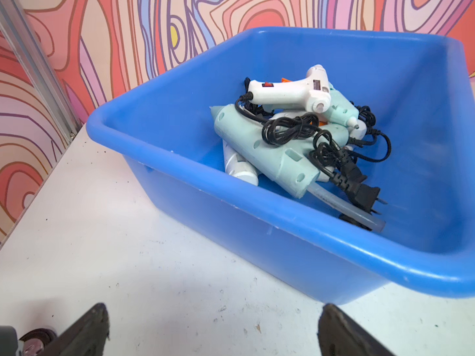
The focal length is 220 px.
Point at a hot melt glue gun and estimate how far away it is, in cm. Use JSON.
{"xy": [303, 94], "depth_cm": 29.2}
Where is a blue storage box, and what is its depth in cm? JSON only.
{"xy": [444, 262], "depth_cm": 9.2}
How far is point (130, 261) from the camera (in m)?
0.248
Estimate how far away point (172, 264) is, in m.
0.240
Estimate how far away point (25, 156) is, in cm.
39.8
